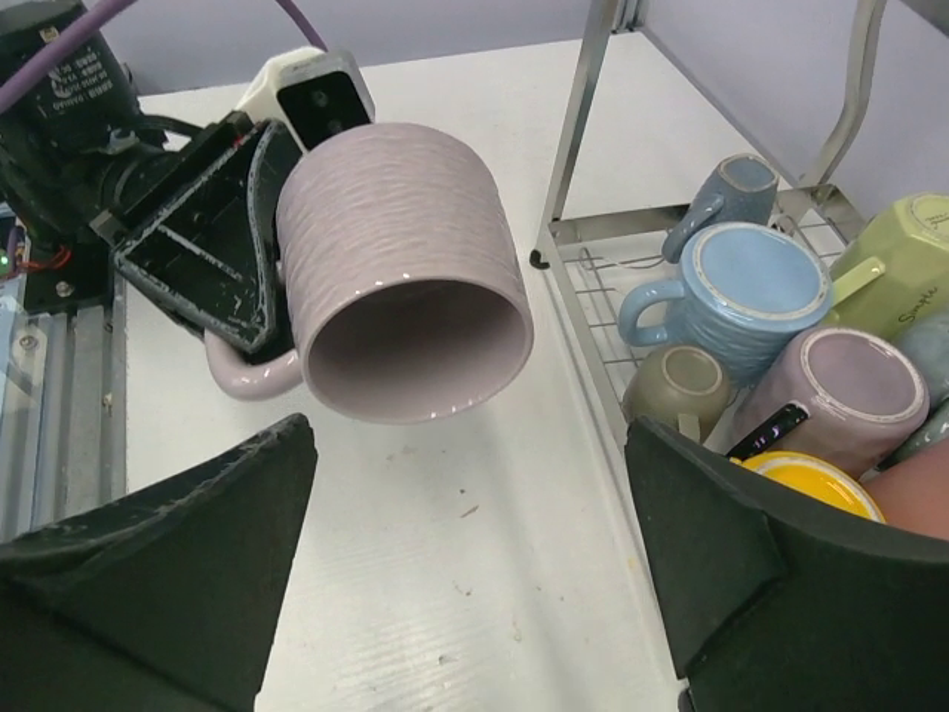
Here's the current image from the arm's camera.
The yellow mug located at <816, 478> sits 236 mm from the gripper's fingertips.
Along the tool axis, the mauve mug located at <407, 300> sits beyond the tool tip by 115 mm.
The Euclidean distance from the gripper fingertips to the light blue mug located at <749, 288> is 303 mm.
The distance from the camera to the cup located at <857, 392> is 334 mm.
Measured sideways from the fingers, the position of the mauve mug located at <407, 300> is 32 mm left.
